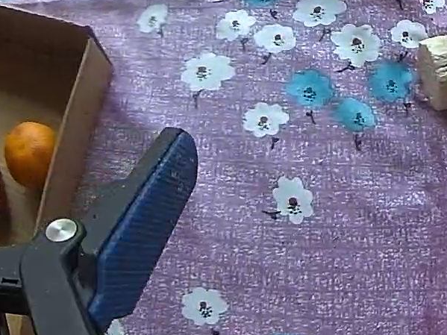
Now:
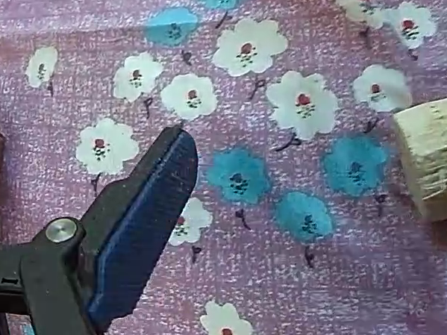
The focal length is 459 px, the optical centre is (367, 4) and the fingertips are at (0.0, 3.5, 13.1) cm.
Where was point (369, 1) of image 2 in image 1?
out of view
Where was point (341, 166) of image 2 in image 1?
[381, 82]
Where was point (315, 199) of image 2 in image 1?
[363, 103]
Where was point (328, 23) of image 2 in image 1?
out of view
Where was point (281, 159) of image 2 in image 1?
[341, 77]
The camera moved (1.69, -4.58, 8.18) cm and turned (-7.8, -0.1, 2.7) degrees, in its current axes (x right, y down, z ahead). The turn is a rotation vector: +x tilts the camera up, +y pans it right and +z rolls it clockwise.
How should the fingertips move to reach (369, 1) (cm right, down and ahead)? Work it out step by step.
Match in image 1: out of view, so can't triangulate
Estimated depth: about 15.7 cm
Right of the camera = (x - centre x) * depth / focal length = (369 - 367) * 15.7 / 459 = 0.1 cm
Down from the camera = (y - centre y) * depth / focal length = (1 - 4) * 15.7 / 459 = -0.1 cm
Offset = (right, down, depth) - fingertips = (0.1, -0.1, 15.7) - (0.0, 3.5, 13.1) = (0.1, -3.6, 2.6) cm
Would the fingertips close on that exact spot? no
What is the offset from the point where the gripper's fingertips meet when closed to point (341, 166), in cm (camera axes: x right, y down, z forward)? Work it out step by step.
Match in image 1: (381, 82)
Lens distortion: small
With the camera's turn undone = (381, 82) rotated by (7.8, 0.1, -2.7) degrees = (384, 18)
Shift in y = 18 - 166 = -148 px
Pixels from centre = 18 - 4 = 14 px
Depth = (focal length * move down - pixels from centre * move ahead) / shift = (459 * (-4.58) - 14 * 8.18) / (-148) = (-2102.22 - 114.52) / (-148) = -2216.74 / (-148) = 15.0 cm
Right of the camera: about -0.9 cm
Down from the camera: about 5.5 cm
Offset = (right, down, depth) - fingertips = (-0.9, 5.5, 15.0) - (0.0, 3.5, 13.1) = (-0.9, 2.0, 1.9) cm
Would the fingertips close on that exact spot? no
